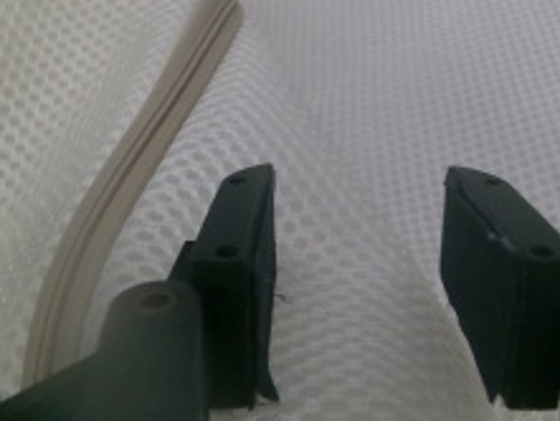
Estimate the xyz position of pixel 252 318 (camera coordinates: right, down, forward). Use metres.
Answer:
(-0.004, 0.015, 0.077)

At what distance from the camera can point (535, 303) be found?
73 mm

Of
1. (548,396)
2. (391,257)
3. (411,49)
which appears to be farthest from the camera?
(411,49)

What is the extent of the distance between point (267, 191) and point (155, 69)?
0.083 metres

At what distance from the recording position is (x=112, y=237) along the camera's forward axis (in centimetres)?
12.1

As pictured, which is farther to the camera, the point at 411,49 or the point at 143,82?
the point at 411,49

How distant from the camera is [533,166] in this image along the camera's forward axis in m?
0.197

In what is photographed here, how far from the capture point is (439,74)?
8.76 inches

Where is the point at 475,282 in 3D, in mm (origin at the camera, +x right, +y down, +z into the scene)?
(32, 12, 88)

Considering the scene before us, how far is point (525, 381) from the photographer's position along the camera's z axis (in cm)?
7.7

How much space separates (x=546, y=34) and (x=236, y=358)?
21.1 cm

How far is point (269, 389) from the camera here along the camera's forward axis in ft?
0.284

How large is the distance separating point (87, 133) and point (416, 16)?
0.525ft

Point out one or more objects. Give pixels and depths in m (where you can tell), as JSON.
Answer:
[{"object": "zipper", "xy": [143, 125], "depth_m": 0.145}, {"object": "mesh", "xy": [535, 26]}]

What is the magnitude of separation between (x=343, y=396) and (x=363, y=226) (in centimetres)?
4.9

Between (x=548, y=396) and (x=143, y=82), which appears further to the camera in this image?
(x=143, y=82)

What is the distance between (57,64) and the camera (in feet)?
0.533

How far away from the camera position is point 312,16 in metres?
0.248
